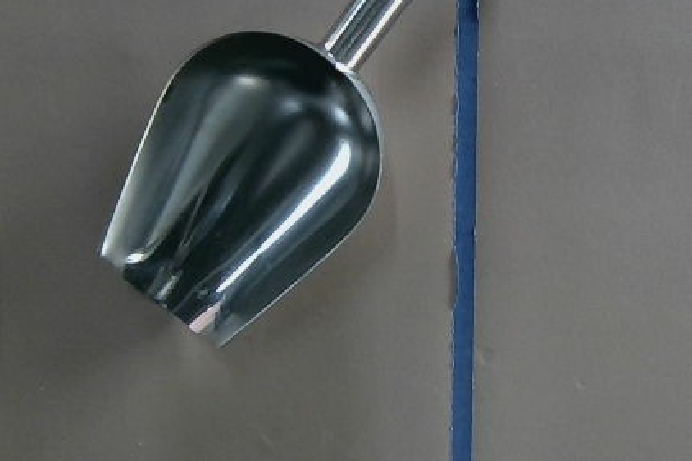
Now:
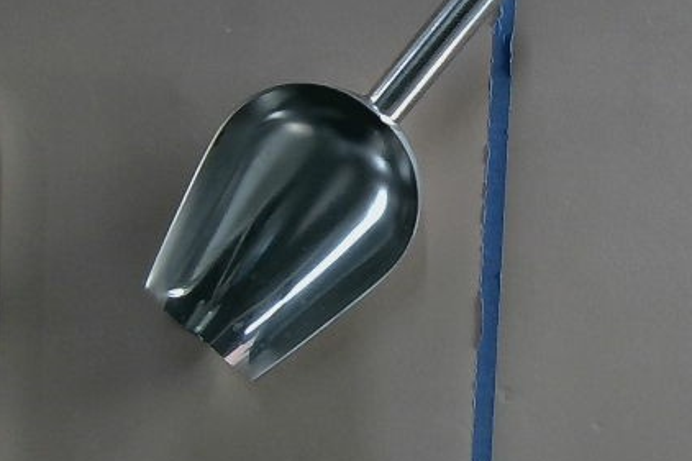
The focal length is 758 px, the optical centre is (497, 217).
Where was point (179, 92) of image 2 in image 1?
[130, 50]
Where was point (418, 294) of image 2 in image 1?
[390, 254]
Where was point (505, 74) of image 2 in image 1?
[472, 19]
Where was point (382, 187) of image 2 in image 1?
[345, 141]
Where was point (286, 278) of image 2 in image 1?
[247, 240]
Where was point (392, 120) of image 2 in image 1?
[349, 68]
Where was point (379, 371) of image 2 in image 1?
[352, 335]
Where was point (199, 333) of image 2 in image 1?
[161, 301]
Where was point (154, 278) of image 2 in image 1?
[110, 244]
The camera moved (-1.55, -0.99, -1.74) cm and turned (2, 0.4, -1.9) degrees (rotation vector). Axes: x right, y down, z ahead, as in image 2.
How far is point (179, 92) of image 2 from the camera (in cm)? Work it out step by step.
In image 1: (130, 50)
Lens distortion: small
Corrected for the turn = (130, 50) rotated by (-2, -0.4, 1.9) degrees = (131, 65)
Shift in x = 131 − 179 = -48 px
Pixels from centre = 131 − 497 = -366 px
Depth = (focal length × move right − pixels from centre × move ahead) ÷ shift = (758 × (-1.55) − (-366) × (-1.74)) ÷ (-48) = (-1174.9 − 636.84) ÷ (-48) = -1811.74 ÷ (-48) = 37.7 cm
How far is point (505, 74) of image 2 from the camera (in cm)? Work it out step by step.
In image 1: (472, 19)
Lens distortion: small
Corrected for the turn = (472, 19) rotated by (-2, -0.4, 1.9) degrees = (473, 46)
Shift in x = 473 − 505 = -32 px
Pixels from centre = 473 − 497 = -24 px
Depth = (focal length × move right − pixels from centre × move ahead) ÷ shift = (758 × (-1.55) − (-24) × (-1.74)) ÷ (-32) = (-1174.9 − 41.76) ÷ (-32) = -1216.66 ÷ (-32) = 38.0 cm
